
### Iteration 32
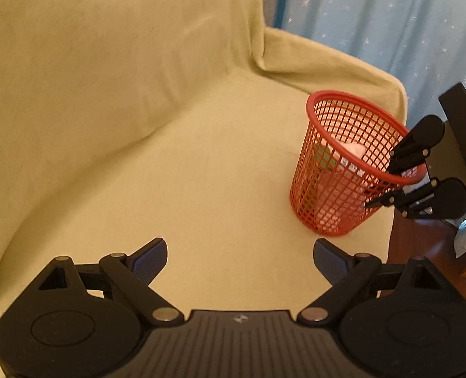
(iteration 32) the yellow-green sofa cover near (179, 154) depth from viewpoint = 510 mm

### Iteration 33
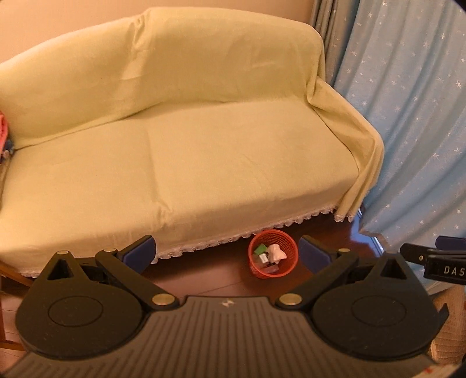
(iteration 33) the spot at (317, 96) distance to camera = 1059 mm
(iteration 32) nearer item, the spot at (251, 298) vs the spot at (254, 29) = the spot at (251, 298)
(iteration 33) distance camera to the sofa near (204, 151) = 816 mm
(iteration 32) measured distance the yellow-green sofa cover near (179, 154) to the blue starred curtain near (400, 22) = 837 mm
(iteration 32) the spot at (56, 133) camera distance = 298 mm
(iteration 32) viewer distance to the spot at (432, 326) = 43 mm
